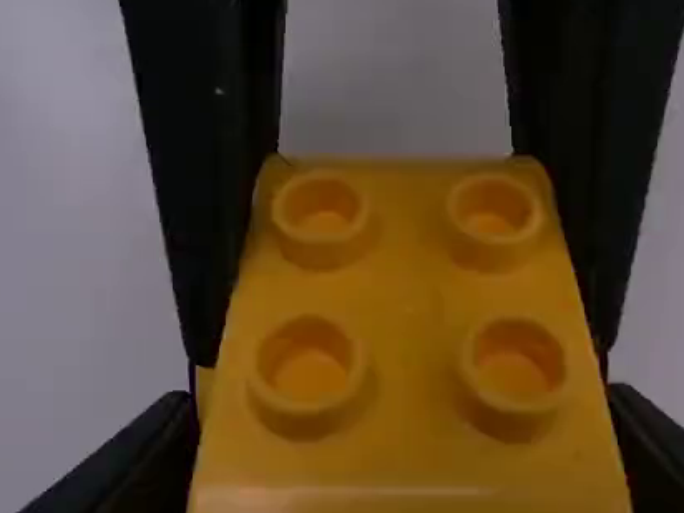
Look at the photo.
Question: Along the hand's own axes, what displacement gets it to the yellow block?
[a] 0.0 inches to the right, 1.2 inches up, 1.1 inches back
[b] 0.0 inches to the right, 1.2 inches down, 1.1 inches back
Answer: [a] 0.0 inches to the right, 1.2 inches up, 1.1 inches back

